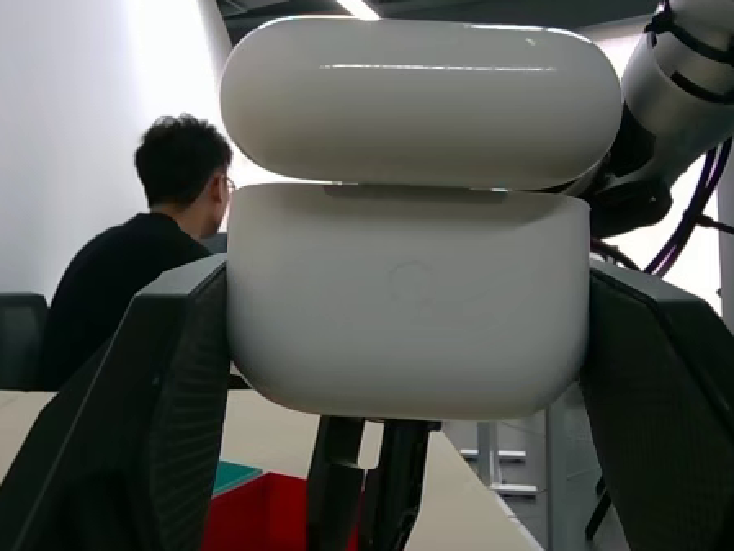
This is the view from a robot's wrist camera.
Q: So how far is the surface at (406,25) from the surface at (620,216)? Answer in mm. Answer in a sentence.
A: As the crow flies, the surface at (406,25) to the surface at (620,216) is 329 mm.
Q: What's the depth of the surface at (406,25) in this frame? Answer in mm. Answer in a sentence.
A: In camera coordinates, the surface at (406,25) has a depth of 77 mm.
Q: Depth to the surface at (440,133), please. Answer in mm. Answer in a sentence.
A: The camera's distance to the surface at (440,133) comes out to 77 mm.
